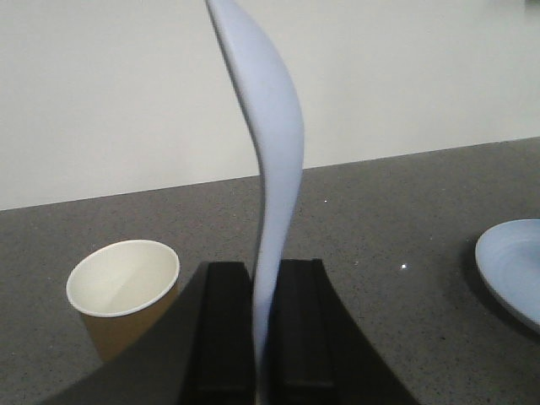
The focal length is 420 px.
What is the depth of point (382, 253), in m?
0.56
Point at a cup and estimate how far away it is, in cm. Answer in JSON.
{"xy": [122, 287], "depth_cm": 38.8}
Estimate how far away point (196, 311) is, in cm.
9.0
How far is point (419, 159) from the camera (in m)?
0.80
